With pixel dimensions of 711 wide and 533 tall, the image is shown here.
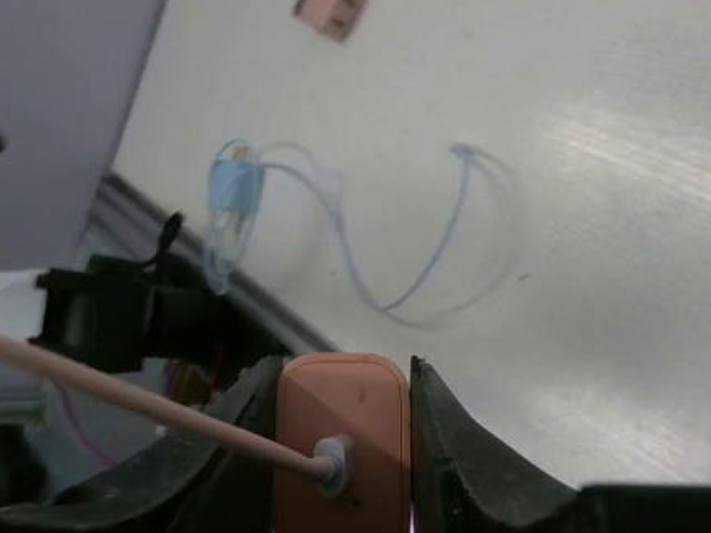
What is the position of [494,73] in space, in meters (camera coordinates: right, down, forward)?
(0.090, -0.125, 0.428)

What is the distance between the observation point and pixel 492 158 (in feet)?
1.376

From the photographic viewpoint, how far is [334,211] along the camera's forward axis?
0.512 m

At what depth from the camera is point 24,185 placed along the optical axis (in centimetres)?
73.4

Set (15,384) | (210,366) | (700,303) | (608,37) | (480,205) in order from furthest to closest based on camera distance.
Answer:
1. (15,384)
2. (210,366)
3. (480,205)
4. (608,37)
5. (700,303)

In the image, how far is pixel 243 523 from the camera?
8.6cm

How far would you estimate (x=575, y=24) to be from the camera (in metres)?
0.393

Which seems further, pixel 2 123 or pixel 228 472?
pixel 2 123

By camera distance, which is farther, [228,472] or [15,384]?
[15,384]

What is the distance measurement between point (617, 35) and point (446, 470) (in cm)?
35.9

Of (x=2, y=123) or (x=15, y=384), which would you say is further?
(x=15, y=384)

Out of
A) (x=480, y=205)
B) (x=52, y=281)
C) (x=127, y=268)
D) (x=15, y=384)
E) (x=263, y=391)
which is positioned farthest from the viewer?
(x=15, y=384)

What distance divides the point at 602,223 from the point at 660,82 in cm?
8.1

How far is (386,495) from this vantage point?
123 millimetres

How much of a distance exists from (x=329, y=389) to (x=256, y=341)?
421 mm

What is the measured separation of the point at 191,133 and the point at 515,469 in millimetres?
638

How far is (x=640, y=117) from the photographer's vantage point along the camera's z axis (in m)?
0.358

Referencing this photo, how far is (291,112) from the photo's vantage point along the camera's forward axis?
1.859ft

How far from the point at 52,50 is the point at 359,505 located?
28.15 inches

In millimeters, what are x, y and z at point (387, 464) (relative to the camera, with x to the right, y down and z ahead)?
(6, 38, 124)

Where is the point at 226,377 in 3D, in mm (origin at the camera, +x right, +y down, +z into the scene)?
(-112, 97, 564)

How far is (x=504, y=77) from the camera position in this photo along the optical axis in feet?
1.387

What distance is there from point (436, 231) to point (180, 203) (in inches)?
12.81
